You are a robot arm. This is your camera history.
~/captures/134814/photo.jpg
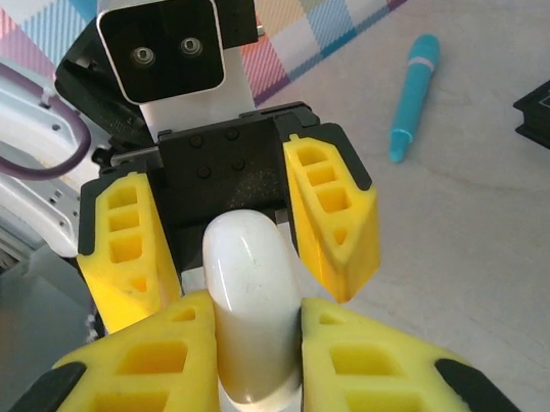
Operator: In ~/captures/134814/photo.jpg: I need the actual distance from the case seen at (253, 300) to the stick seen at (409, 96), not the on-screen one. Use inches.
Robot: Estimated: 21.0in.
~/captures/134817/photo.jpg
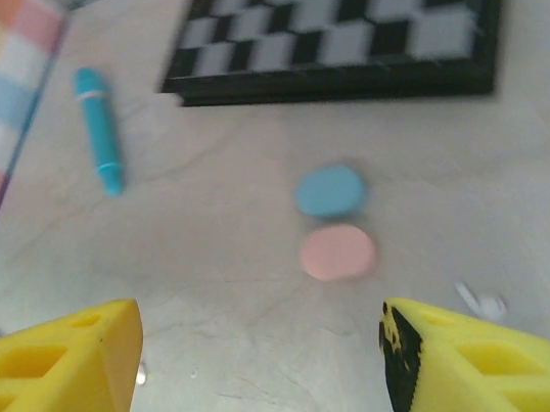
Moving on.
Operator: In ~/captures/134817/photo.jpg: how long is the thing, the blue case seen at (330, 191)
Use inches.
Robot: It comes to about 2.4in.
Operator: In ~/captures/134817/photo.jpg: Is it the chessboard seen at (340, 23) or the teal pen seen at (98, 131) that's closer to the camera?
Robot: The chessboard, it seems.
